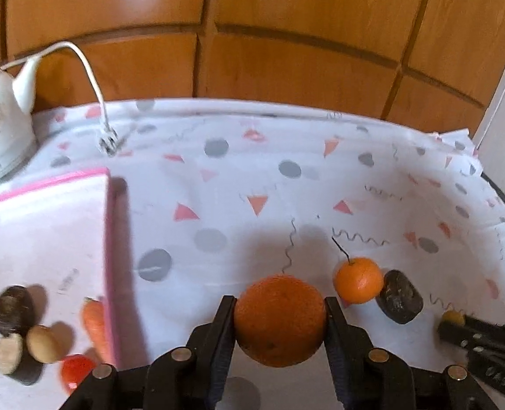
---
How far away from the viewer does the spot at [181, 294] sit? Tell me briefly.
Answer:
7.6 inches from the camera.
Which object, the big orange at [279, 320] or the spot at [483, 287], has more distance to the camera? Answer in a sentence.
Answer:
The spot at [483, 287] is the more distant one.
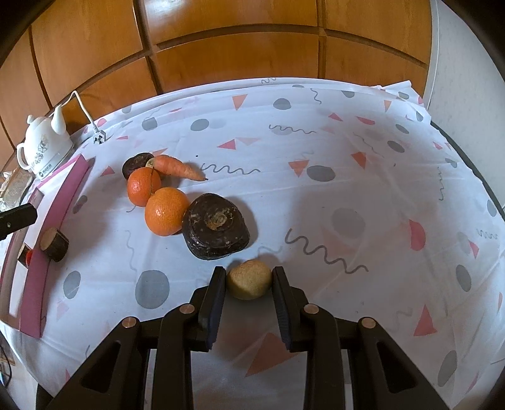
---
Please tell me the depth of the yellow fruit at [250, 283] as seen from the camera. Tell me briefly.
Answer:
4.3 inches.
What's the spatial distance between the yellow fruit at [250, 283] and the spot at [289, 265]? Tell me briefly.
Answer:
About 1.5 inches apart.
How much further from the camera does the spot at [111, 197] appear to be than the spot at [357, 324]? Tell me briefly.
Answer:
5.0 inches behind.
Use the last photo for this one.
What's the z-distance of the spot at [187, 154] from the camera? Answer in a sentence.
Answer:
The camera is 9.1 inches from the spot at [187, 154].
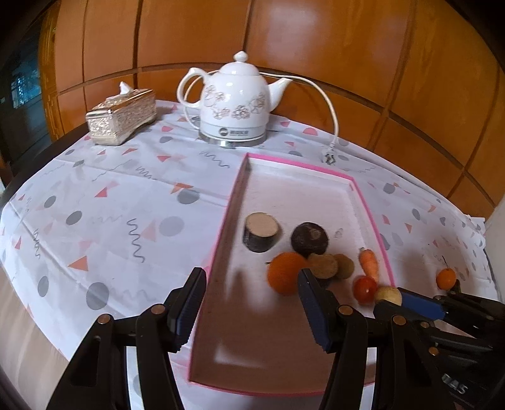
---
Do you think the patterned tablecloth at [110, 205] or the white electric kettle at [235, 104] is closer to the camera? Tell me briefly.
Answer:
Looks like the patterned tablecloth.
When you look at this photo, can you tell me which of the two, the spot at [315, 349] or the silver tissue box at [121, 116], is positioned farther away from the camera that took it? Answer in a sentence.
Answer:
The silver tissue box at [121, 116] is further.
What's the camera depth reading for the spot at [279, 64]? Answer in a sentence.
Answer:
It's roughly 14.1 inches from the lens.
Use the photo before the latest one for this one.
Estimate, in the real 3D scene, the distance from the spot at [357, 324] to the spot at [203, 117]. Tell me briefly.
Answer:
Just about 13.2 inches.
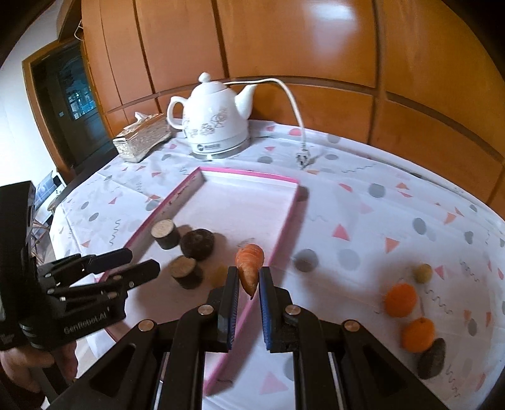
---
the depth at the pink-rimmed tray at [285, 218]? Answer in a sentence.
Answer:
The pink-rimmed tray at [285, 218] sits about 9.0 inches away.
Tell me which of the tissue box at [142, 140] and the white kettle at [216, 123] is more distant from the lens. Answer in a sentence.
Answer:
I'd go with the tissue box.
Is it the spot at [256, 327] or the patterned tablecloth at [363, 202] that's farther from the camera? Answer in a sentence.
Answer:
The patterned tablecloth at [363, 202] is farther.
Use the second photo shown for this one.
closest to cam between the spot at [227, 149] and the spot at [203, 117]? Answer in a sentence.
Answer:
It's the spot at [227, 149].
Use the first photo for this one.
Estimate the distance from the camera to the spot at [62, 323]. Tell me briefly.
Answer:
Roughly 6.0 inches.
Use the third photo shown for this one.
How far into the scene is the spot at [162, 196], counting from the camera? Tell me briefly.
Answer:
Roughly 9.7 inches from the viewpoint.
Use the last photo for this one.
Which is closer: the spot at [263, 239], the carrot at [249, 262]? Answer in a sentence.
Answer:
It's the carrot at [249, 262].
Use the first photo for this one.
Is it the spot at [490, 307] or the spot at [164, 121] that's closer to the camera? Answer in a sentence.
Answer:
The spot at [490, 307] is closer.
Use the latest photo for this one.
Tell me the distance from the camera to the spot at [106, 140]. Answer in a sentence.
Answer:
I'd estimate 100.7 inches.
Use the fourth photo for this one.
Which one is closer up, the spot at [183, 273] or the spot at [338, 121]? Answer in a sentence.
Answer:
The spot at [183, 273] is in front.
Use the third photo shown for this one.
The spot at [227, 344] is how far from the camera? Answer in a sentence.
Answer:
The camera is 5.3 inches from the spot at [227, 344].
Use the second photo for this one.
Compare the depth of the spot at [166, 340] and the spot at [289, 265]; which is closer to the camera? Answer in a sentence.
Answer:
The spot at [166, 340] is closer.
